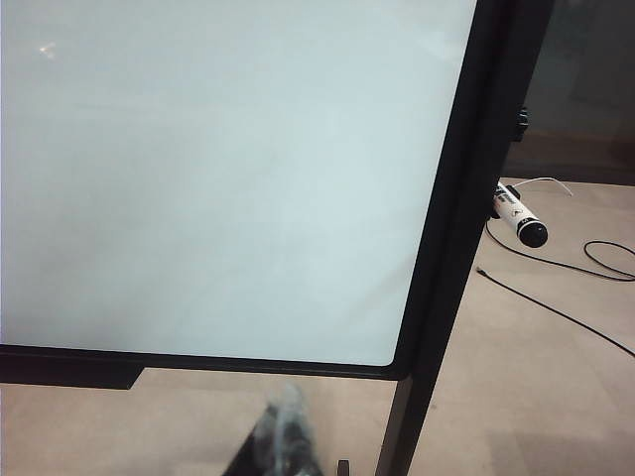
Tell me if the spot at pixel x=165, y=110 is beyond 340 millimetres from the camera.
[A] Yes
[B] No
[B] No
Calculate the distance from the spot at pixel x=174, y=298 to the pen located at x=519, y=216.
[A] 547 millimetres
[B] 251 millimetres
[B] 251 millimetres
What's the camera's distance to the pen located at x=519, y=216?
[A] 801 millimetres
[B] 463 millimetres
[C] 1386 millimetres
[D] 268 millimetres
[D] 268 millimetres
How much further from the camera does the spot at pixel x=153, y=455 appear to be than the spot at pixel x=437, y=195?
[A] 5352 millimetres
[B] 2762 millimetres
[C] 1425 millimetres
[D] 736 millimetres
[D] 736 millimetres
Depth-wise, how much farther is the spot at pixel x=392, y=424 than the spot at pixel x=376, y=81?
[A] 174 millimetres
[B] 283 millimetres
[A] 174 millimetres
From where this photo was taken, how far away is the spot at pixel x=534, y=428?
[A] 583 millimetres
[B] 817 millimetres
[C] 1604 millimetres
[D] 1145 millimetres
[D] 1145 millimetres
Find the depth of the spot at pixel x=174, y=298.
[A] 561 millimetres
[B] 215 millimetres
[C] 347 millimetres
[D] 133 millimetres
[C] 347 millimetres
